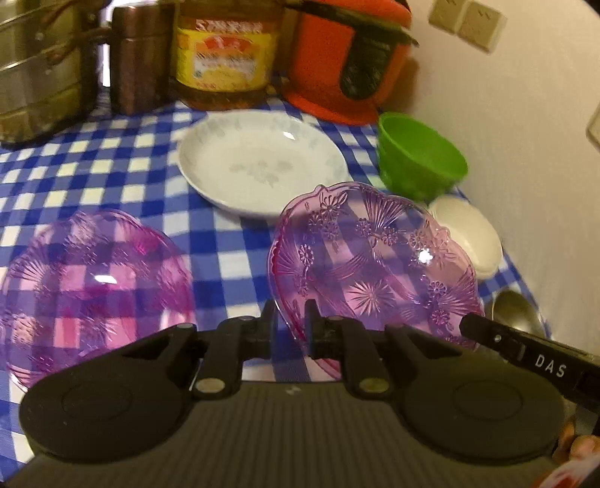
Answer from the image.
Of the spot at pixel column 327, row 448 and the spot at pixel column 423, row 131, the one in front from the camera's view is the spot at pixel column 327, row 448.
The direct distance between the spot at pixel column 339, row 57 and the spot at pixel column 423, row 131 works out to seven inches.
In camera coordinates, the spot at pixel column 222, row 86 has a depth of fifteen inches.
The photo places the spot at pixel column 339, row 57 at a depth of fourteen inches.
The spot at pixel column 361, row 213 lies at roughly ten inches from the camera.
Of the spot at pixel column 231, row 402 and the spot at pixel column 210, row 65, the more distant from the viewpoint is the spot at pixel column 210, row 65.
